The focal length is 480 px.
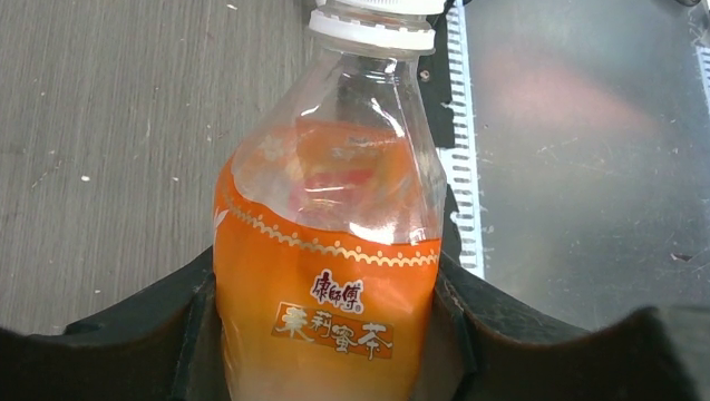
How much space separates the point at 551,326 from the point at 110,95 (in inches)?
14.34

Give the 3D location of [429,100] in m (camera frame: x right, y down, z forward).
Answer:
(0.070, -0.094, 0.451)

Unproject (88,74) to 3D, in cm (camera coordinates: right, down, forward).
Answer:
(-20.2, -9.6, 34.9)

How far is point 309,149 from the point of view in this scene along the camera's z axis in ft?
0.332

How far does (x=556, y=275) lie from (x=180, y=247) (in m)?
0.339

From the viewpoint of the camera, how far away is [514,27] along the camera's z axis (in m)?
0.510

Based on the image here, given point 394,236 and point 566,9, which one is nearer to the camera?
point 394,236

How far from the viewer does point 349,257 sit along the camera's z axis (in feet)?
0.302

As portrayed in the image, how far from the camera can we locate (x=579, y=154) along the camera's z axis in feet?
1.654

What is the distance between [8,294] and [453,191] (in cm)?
35.0

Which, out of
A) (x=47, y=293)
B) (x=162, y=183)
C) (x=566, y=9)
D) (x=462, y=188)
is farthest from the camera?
(x=566, y=9)

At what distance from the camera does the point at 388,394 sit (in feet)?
0.307

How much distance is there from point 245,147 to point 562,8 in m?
0.545

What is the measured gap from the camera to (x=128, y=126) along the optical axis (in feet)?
1.158

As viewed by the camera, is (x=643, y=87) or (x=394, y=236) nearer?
(x=394, y=236)

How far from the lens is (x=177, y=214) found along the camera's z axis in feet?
1.162

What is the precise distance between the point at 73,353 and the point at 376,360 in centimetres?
5.9

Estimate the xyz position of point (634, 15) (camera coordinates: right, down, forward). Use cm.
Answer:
(33.8, -22.5, 58.3)

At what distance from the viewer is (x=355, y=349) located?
3.62 inches

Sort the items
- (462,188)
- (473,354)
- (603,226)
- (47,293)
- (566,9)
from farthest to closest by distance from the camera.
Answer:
(566,9), (603,226), (462,188), (47,293), (473,354)

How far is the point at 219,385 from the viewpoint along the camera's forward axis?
0.103m

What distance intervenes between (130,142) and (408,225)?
1.030 ft

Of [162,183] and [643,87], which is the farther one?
[643,87]
